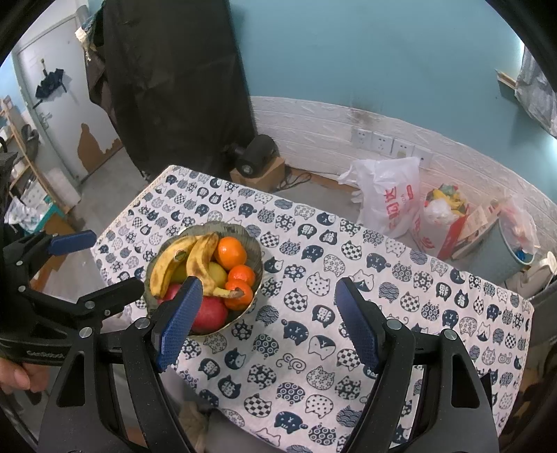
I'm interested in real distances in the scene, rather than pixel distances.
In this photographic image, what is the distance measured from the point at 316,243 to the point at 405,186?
515 millimetres

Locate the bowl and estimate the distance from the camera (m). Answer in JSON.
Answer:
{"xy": [244, 232], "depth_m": 0.411}

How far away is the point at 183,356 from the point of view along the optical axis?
293 mm

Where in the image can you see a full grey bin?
[501,251]

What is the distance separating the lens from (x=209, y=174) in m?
0.928

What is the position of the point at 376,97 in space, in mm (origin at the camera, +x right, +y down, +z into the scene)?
(383, -456, 598)

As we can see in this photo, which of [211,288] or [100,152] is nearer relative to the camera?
[211,288]

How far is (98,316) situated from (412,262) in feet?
1.450

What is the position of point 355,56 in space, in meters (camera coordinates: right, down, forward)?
(0.295, -0.579, 0.523)

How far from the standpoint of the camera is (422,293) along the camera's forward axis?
0.305m

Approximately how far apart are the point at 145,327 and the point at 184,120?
2.664 feet

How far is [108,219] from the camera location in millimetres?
1242

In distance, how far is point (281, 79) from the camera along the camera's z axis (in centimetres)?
75.8

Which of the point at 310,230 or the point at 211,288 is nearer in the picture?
the point at 211,288

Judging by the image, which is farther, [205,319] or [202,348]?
[202,348]

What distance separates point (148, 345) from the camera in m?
0.066

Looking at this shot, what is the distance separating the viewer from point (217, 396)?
9.52 inches

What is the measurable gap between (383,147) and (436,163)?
0.228 m

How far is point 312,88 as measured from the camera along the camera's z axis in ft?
2.365
